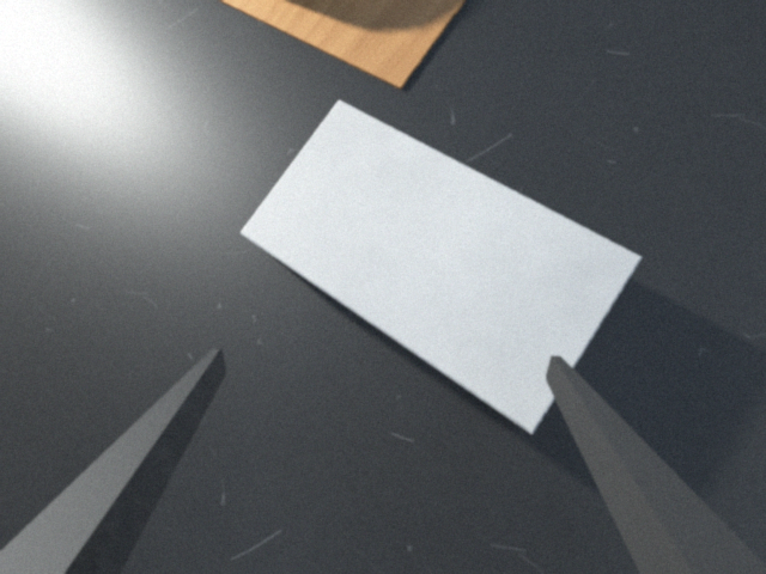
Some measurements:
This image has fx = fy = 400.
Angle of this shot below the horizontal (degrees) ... 74
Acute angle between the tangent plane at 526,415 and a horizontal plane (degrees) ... 0
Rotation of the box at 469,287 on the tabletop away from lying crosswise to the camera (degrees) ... 35
